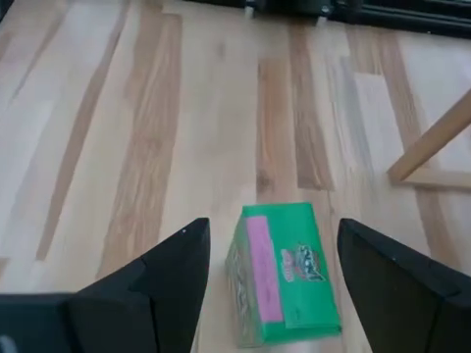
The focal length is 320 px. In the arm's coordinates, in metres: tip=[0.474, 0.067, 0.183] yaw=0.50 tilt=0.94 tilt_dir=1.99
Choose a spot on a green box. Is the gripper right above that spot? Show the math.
Green box: at (285, 305)
Going straight down, the gripper lands at: (255, 281)
Offset right in the image ≈ 0.015 m
Offset up in the image ≈ -0.010 m
Image right, in the arm's axes = (cos(yaw), sin(yaw)) = (cos(0.50), sin(0.50)) = (0.878, 0.479)
Image up, in the arm's axes = (-sin(yaw), cos(yaw)) = (-0.479, 0.878)
Move = offset right × image right + offset up × image up = 0.015 × (0.878, 0.479) + (-0.010) × (-0.479, 0.878) = (0.018, -0.002) m
Target = tip + move = (0.474, 0.067) + (0.018, -0.002) = (0.492, 0.065) m
Length of the move = √(0.018² + (-0.002)²) = 0.018 m
Lined up (within 0.02 m)? 0.018 < 0.02, so yes
